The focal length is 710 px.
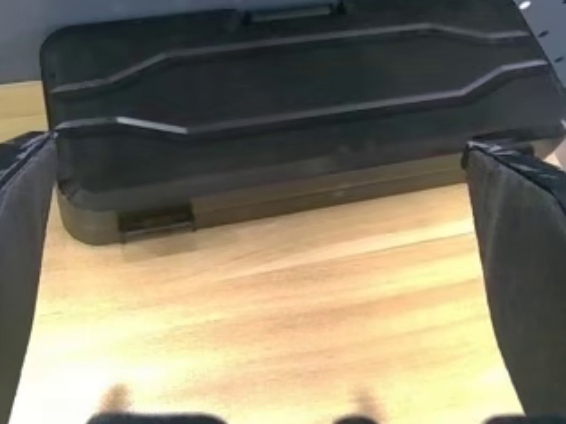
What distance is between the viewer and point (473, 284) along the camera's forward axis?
0.275 metres

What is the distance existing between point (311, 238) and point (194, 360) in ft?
0.209

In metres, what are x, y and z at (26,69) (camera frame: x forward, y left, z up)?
(0.263, 0.100, 0.055)

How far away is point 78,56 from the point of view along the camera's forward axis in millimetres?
247

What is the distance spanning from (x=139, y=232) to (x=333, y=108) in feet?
0.269

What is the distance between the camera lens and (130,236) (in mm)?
245

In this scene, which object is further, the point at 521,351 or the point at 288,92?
the point at 288,92

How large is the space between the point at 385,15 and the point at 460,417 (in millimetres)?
150

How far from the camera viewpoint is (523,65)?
28.2 centimetres

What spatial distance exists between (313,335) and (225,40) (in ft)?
0.365

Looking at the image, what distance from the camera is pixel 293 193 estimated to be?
0.255 metres

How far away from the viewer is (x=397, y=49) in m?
0.276

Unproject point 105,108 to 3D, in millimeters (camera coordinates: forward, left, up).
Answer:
(239, 61, 36)

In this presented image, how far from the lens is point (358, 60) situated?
0.886 feet

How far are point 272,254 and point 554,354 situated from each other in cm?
17.0

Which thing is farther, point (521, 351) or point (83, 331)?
point (83, 331)

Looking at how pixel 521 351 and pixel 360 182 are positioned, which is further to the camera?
pixel 360 182

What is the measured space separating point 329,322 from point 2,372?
172 millimetres

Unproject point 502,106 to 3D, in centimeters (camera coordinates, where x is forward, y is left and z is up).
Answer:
(27.3, -8.1, 4.0)

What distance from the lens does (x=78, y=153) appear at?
23.0cm

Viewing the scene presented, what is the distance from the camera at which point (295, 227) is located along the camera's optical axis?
0.272 m
